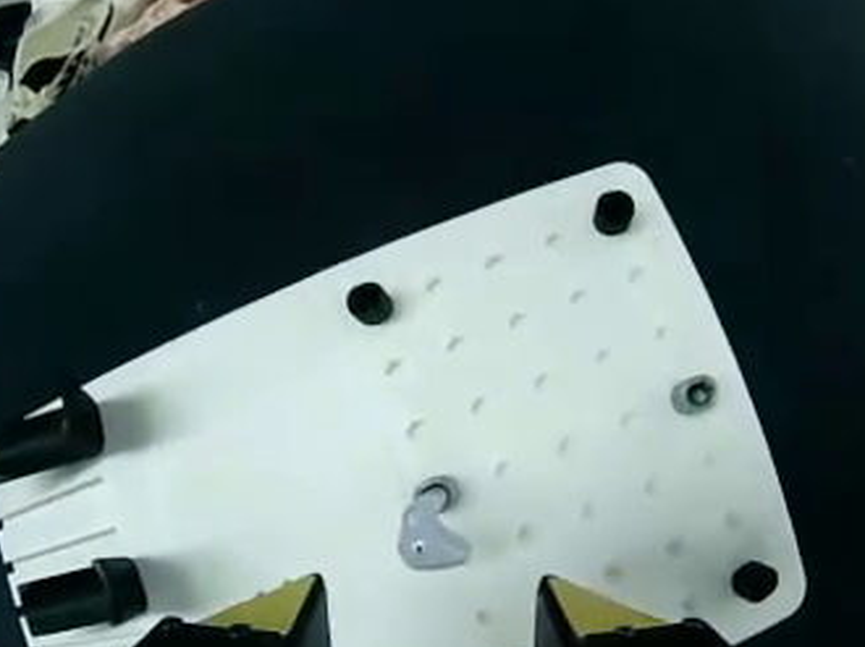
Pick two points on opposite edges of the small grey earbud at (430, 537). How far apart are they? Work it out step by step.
True span: about 2.0 cm
Edges: (417, 492), (440, 568)
Apparent span = sqrt((440 - 417)^2 + (568 - 492)^2) = 79 px
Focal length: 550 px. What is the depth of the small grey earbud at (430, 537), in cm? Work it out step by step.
Distance from the camera = focal length * true span / apparent span = 550 * 2.0 / 79 = 13.9 cm
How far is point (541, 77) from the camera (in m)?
0.19
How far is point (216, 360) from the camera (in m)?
0.18
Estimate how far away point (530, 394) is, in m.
0.16
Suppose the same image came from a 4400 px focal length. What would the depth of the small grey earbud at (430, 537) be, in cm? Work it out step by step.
Distance from the camera = focal length * true span / apparent span = 4400 * 2.0 / 79 = 111.4 cm
